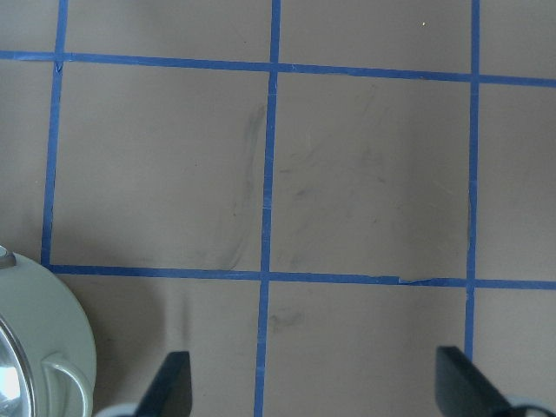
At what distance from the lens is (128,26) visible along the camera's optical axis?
45.6 centimetres

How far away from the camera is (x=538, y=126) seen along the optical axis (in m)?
0.472

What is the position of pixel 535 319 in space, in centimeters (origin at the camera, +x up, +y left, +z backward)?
(-13.2, -29.4, -46.5)

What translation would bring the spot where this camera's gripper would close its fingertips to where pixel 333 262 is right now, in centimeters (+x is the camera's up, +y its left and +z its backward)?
(-0.5, -4.6, -29.8)

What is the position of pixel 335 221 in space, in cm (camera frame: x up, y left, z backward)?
(-1.7, -6.0, -45.9)

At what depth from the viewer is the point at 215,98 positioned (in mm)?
457

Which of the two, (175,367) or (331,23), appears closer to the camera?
(175,367)

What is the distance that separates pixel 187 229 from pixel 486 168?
0.352 meters

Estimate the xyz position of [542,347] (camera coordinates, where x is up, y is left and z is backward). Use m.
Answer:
(-0.165, -0.302, -0.465)

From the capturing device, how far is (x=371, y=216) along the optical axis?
1.513 feet

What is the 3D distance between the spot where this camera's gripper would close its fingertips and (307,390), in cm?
32.8

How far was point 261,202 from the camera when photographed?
1.497 feet

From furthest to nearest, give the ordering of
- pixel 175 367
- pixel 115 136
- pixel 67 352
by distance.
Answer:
pixel 115 136, pixel 67 352, pixel 175 367

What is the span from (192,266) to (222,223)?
0.058m

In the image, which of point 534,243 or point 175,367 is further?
point 534,243

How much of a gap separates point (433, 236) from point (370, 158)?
11.6 centimetres

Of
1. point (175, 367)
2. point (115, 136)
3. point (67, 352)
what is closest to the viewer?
point (175, 367)

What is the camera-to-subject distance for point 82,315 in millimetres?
410

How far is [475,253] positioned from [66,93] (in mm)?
501

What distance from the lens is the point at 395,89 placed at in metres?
0.466

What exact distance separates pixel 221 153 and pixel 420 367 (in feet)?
1.096

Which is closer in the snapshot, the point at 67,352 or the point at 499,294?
the point at 67,352

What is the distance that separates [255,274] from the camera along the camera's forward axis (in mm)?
454

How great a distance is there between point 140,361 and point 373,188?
32.6 centimetres

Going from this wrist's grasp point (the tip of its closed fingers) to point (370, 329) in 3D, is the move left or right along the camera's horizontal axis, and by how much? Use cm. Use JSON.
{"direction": "right", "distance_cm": 8.8}

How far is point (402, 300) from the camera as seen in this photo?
460 millimetres

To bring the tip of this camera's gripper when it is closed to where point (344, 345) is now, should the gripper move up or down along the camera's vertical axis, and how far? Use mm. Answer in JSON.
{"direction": "down", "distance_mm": 98}
